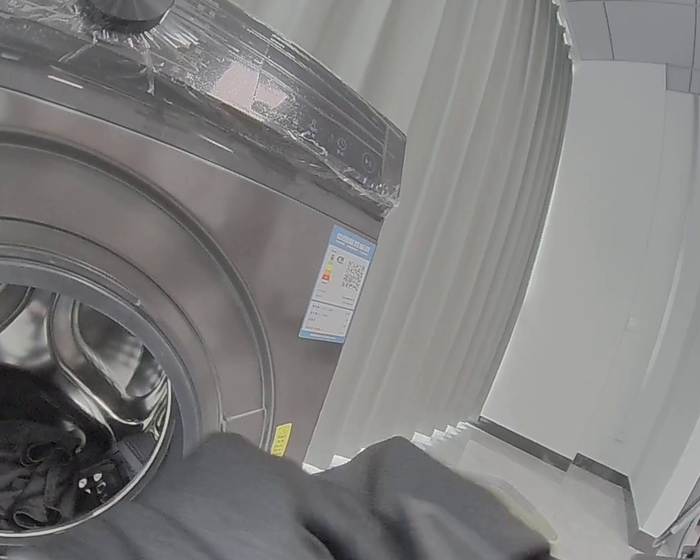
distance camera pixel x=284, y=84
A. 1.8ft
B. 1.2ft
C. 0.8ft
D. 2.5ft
C.

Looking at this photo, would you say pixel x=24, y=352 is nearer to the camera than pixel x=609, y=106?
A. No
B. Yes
B.

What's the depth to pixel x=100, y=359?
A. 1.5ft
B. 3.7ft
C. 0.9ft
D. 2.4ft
A.

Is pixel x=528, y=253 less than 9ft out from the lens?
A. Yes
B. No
A.

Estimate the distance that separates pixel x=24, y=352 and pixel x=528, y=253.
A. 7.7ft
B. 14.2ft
A.

